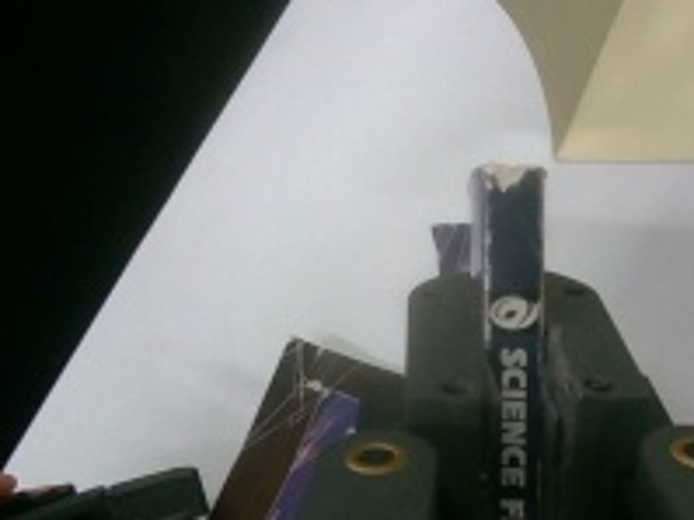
- how far the spot at <598, 354> from the spot at <646, 183>
I need it in mm.
- 245 mm.
- How far from the camera would you say the spot at <514, 277> is? I need it in mm.
- 88 mm.
- Range to the spot at <632, 78>? I need it in mm.
- 337 mm.
- Estimate the true distance between the spot at <653, 61> and the spot at <514, 277>. I need it in mm.
- 290 mm.
